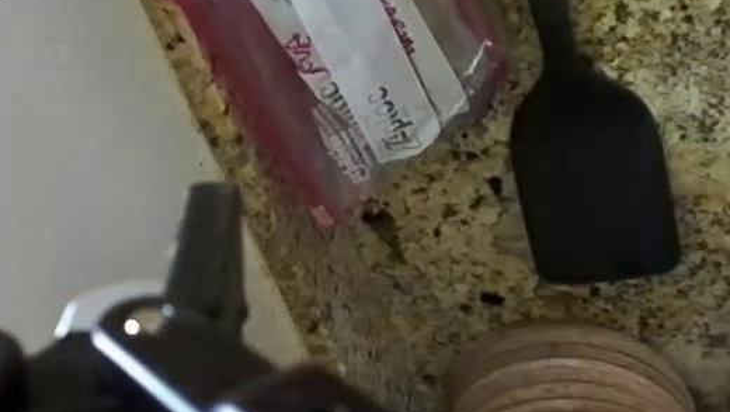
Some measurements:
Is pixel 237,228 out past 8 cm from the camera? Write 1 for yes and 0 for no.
1

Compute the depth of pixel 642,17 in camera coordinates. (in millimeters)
594 mm.

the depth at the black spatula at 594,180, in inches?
25.9 in.

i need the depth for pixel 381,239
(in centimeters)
73.3 cm.

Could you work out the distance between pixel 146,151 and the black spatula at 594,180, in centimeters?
29.2 cm.

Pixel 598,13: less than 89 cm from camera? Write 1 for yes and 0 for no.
1

